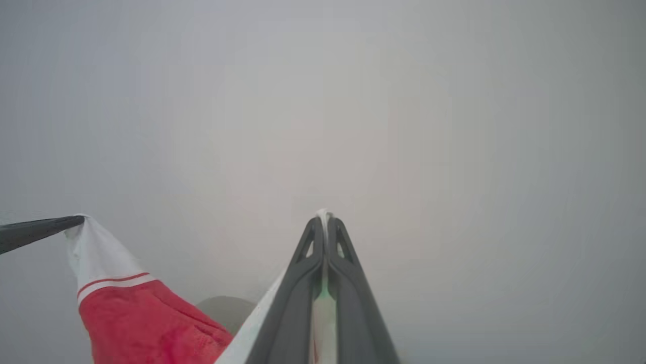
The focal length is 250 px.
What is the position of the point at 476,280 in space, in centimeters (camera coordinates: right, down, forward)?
(30.5, 19.3, 48.2)

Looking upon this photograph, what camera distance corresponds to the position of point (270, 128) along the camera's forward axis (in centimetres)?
58.6

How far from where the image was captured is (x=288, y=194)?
23.91 inches

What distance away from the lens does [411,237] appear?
0.519 m

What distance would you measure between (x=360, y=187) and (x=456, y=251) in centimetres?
22.5

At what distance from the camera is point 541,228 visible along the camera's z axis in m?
0.409

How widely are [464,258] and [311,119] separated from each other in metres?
0.421

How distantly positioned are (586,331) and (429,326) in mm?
277

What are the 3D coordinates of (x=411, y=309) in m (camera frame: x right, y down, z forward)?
(0.207, 0.292, 0.567)

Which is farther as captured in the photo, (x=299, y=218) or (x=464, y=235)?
(x=299, y=218)

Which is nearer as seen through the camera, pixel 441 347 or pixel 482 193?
pixel 482 193

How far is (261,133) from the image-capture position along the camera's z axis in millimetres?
596

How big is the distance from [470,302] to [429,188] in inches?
10.00

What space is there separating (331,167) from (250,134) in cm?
22.0

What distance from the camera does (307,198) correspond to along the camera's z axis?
59.2 cm

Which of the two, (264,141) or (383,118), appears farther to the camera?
(264,141)

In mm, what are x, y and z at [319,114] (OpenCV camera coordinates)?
(-5, -147, 537)

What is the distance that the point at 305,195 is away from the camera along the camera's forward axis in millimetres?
593

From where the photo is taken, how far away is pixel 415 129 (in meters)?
0.477

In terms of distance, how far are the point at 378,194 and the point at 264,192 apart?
28.4 centimetres

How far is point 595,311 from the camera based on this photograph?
398 mm
